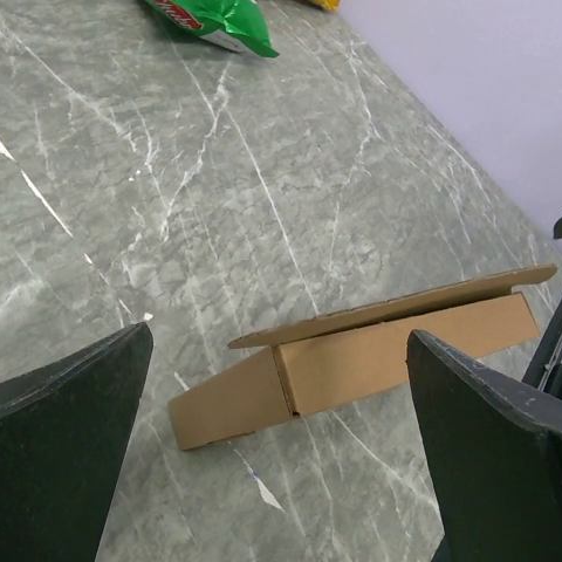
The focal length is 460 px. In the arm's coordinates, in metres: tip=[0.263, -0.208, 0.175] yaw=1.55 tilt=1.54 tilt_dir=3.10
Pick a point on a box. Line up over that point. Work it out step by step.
Box: at (326, 362)
Going straight down, the gripper lands at: (155, 465)
Error right in the image ≈ 0.036 m
Error up in the image ≈ 0.014 m
Image right, in the arm's axes = (cos(yaw), sin(yaw)) = (cos(1.55), sin(1.55)) = (0.021, 1.000)
Image up, in the arm's axes = (-sin(yaw), cos(yaw)) = (-1.000, 0.021)
Move = error right * image right + error up * image up = 0.036 * (0.021, 1.000) + 0.014 * (-1.000, 0.021) = (-0.013, 0.036) m
Goal = tip + move = (0.263, -0.208) + (-0.013, 0.036) = (0.250, -0.172) m
Length of the move = sqrt((-0.013)^2 + 0.036^2) = 0.038 m
Lined up to begin with (within 0.02 m)? 0.038 >= 0.02, so no
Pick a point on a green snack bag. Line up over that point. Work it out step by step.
Green snack bag: at (232, 24)
Going straight down, the gripper lands at: (155, 465)
Error right in the image ≈ -0.019 m (as if seen from straight overhead; perspective puts the point's pixel right of the landing spot)
Error up in the image ≈ 0.429 m
Image right, in the arm's axes = (cos(yaw), sin(yaw)) = (cos(1.55), sin(1.55)) = (0.021, 1.000)
Image up, in the arm's axes = (-sin(yaw), cos(yaw)) = (-1.000, 0.021)
Move = error right * image right + error up * image up = -0.019 * (0.021, 1.000) + 0.429 * (-1.000, 0.021) = (-0.429, -0.010) m
Goal = tip + move = (0.263, -0.208) + (-0.429, -0.010) = (-0.166, -0.218) m
Length of the move = sqrt((-0.429)^2 + (-0.010)^2) = 0.429 m
Lined up to begin with (within 0.02 m)? 0.429 >= 0.02, so no
